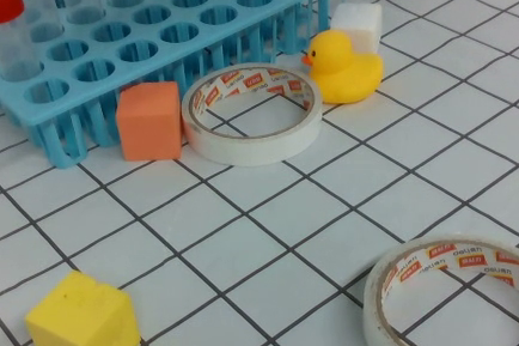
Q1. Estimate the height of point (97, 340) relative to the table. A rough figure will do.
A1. 30 mm

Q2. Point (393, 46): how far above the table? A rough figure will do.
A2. 0 mm

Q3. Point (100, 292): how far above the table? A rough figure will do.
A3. 35 mm

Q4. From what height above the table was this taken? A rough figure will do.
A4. 278 mm

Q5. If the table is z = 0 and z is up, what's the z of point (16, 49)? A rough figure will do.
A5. 67 mm

